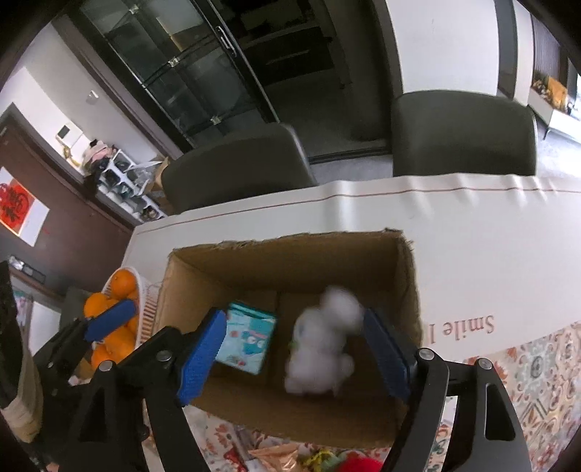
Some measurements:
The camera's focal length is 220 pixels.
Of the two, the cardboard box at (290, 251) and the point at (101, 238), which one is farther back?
the point at (101, 238)
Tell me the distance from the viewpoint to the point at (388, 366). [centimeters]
approx. 7.9 centimeters
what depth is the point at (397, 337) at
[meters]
approx. 0.083 meters
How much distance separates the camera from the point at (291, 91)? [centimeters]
approx. 218.9 centimeters
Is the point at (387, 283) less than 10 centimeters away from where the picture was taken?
no
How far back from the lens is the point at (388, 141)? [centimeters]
approx. 134.3 centimeters
